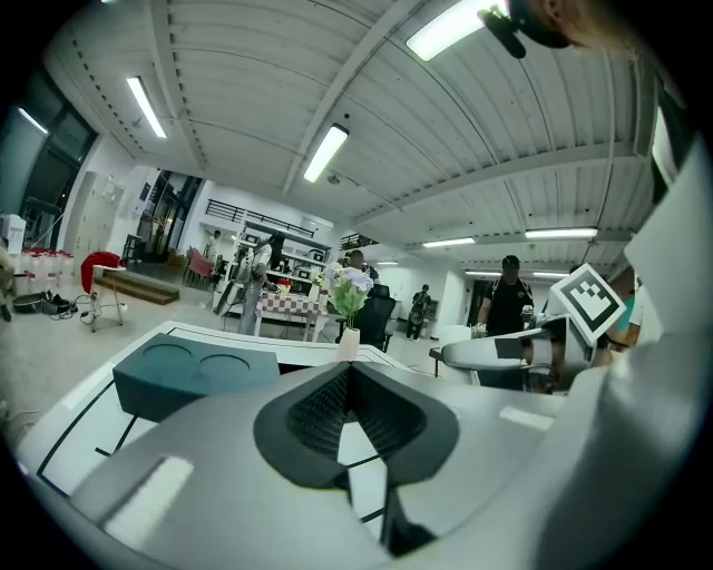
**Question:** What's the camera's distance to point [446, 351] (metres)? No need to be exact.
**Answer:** 0.15 m from the camera.

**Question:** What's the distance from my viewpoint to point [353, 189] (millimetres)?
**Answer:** The depth is 3027 mm.

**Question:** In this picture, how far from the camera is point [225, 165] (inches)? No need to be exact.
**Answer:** Estimated at 101 in.

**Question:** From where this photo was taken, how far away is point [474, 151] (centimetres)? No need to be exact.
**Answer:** Its depth is about 146 cm.

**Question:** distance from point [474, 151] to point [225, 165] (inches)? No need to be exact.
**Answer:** It comes to 171 in.

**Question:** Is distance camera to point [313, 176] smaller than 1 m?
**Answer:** Nope

